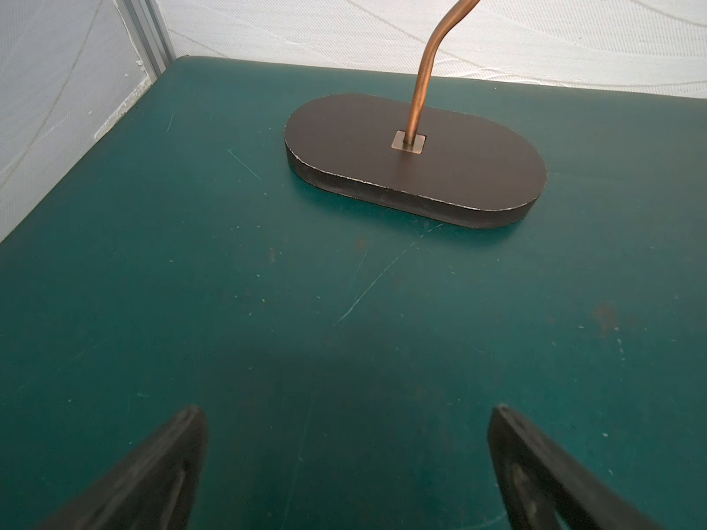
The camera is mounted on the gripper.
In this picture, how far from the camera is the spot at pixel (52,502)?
Approx. 12.8 centimetres

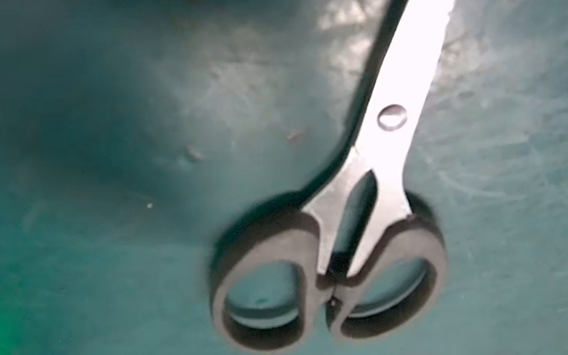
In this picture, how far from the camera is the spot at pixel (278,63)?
Approx. 7.8 centimetres

